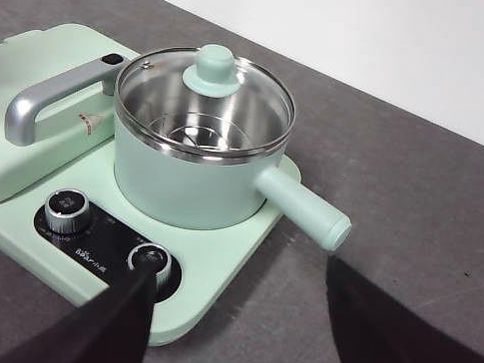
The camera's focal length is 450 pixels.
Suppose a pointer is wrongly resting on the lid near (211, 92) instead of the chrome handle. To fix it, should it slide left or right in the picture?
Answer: left
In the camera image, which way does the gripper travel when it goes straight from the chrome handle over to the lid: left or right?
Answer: right
